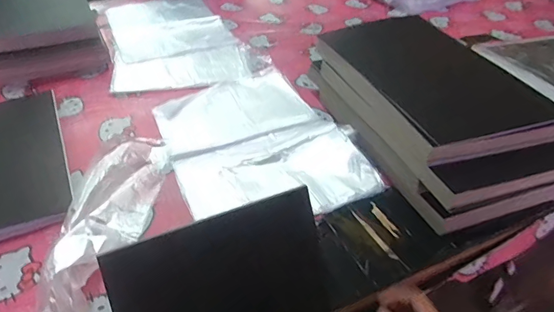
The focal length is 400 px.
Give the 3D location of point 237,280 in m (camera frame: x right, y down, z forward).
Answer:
(-0.064, 0.192, 0.638)

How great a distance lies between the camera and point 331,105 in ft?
2.866

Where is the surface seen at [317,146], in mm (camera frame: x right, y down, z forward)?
(74, -19, 778)

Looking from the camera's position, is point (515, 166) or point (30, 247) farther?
point (515, 166)

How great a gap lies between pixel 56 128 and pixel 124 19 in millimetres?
593

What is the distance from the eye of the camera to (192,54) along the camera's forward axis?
1.030 metres

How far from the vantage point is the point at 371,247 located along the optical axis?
2.079 ft

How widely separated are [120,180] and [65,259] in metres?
0.190

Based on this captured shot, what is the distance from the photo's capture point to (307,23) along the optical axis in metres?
1.258

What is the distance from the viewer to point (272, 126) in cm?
83.8

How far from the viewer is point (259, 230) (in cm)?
63.2

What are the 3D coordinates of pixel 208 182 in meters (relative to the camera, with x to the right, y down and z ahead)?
(-0.121, 0.046, 0.699)

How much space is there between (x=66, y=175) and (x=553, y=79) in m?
1.070

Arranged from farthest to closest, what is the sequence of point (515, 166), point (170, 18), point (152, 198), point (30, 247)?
1. point (170, 18)
2. point (515, 166)
3. point (152, 198)
4. point (30, 247)

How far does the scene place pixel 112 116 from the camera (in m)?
0.831

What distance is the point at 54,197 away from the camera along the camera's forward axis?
64.1 centimetres

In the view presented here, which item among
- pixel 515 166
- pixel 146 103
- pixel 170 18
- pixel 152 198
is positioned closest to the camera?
pixel 152 198

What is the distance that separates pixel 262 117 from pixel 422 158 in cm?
34.7

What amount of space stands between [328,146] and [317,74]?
0.652 ft

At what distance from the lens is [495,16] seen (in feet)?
4.774

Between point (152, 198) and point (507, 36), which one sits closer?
point (152, 198)

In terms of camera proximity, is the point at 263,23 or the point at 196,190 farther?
the point at 263,23

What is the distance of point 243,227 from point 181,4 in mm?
951
